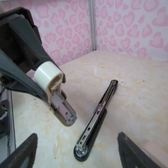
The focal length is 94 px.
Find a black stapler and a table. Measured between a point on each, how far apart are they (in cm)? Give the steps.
Black stapler: pixel (95, 116), depth ~ 26.5 cm
Table: pixel (132, 87), depth ~ 37.0 cm
Difference in the image plane ~ 18.0 cm
Depth difference = 37.0 - 26.5 = 10.5 cm
Straight-line distance = sqrt(difference in the image plane**2 + depth difference**2) = sqrt(18.0**2 + 10.5**2) = 20.8 cm
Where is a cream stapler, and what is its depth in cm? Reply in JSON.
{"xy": [48, 72], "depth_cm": 7.7}
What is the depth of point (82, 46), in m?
0.827
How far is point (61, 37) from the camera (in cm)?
70.3
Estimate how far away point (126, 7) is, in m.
0.553
